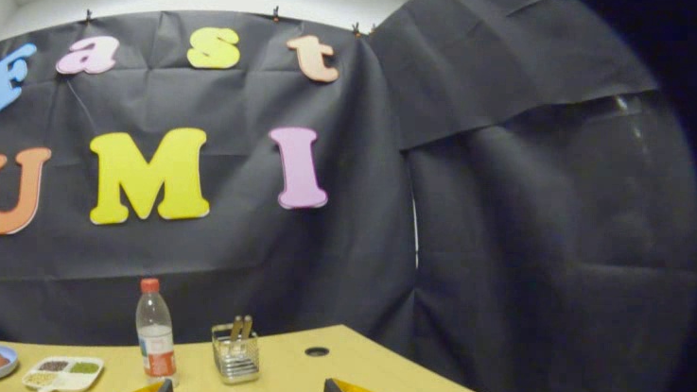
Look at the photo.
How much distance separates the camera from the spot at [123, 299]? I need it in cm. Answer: 60.3 centimetres
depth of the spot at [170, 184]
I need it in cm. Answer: 75.7 centimetres
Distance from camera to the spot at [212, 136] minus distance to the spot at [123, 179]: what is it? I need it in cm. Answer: 16.6 centimetres
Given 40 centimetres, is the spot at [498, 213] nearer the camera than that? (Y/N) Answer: N
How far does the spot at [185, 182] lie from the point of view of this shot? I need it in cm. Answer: 78.1 centimetres
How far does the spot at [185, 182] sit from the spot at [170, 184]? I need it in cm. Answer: 4.5 centimetres
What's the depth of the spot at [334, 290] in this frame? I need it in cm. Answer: 94.2 centimetres
